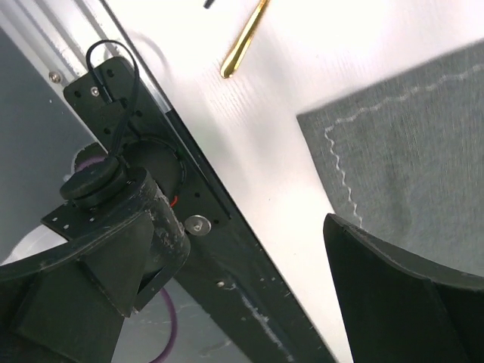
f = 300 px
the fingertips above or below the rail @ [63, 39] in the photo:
below
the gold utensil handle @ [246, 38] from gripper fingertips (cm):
16.1
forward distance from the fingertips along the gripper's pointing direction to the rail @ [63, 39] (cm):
16.8
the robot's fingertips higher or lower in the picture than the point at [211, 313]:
higher
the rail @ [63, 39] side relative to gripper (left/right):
left
